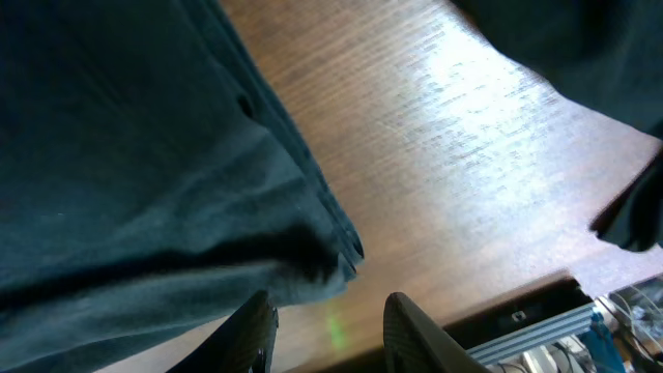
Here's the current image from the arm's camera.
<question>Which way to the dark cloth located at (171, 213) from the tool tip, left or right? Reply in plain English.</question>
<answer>Left, that's it.</answer>
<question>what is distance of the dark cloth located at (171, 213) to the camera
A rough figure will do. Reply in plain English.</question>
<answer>The depth is 12 cm.</answer>
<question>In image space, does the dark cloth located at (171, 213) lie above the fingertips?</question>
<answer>Yes.</answer>
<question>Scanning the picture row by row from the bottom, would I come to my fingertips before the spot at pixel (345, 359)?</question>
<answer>No.</answer>
